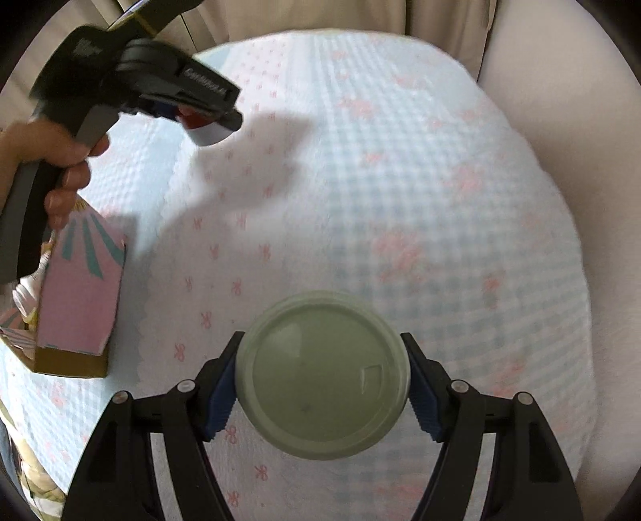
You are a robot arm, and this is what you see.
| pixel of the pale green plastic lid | (323, 375) |
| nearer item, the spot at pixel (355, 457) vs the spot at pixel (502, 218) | The spot at pixel (355, 457) |
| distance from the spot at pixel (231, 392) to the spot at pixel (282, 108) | 301 millimetres |
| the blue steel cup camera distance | Not in the image |
